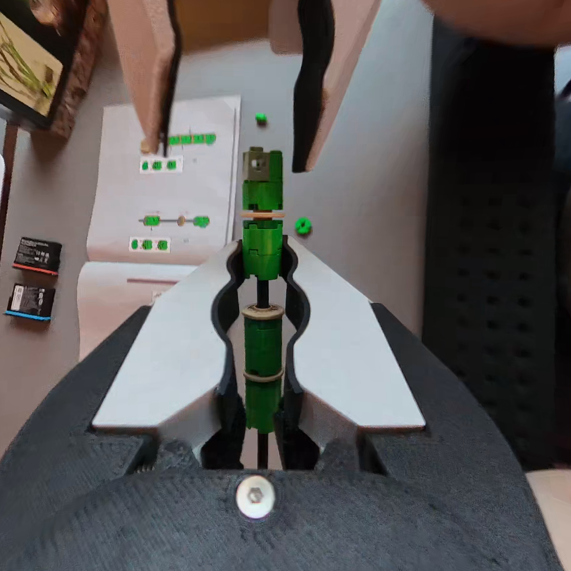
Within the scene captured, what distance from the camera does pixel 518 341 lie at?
0.285 meters

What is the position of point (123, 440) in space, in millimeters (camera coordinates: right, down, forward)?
(-32, 30, 62)

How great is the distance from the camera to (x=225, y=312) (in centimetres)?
10.1

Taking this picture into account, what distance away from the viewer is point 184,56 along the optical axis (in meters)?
0.364

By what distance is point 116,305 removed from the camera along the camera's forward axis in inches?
13.71

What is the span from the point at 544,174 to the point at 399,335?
29.5 centimetres

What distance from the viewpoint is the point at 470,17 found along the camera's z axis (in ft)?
0.774

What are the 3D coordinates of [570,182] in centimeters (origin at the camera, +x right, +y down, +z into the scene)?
(31.6, -11.7, 38.2)

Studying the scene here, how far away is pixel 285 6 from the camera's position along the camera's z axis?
0.120m

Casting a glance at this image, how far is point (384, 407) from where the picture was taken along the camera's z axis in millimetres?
70

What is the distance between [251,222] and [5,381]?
0.442m

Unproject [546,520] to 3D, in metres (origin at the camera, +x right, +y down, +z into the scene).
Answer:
(0.155, 0.141, 0.215)

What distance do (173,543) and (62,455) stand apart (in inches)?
1.12

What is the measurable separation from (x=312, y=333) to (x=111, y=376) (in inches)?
1.94

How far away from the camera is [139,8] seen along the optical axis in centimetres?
7.2

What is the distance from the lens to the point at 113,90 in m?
0.376

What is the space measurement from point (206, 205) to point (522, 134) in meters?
0.302
